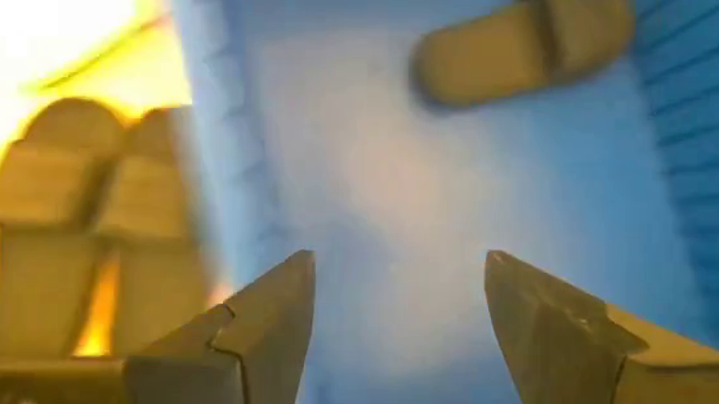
more remote of the surface at (132, 188) and the surface at (302, 90) ... the surface at (302, 90)
estimated 3D distance, the surface at (509, 63) to the surface at (132, 188) ... 35.3 centimeters
the surface at (509, 63) distance from viewpoint ... 39.1 centimeters
camera-to-surface at (513, 45) distance ... 39.0 centimeters
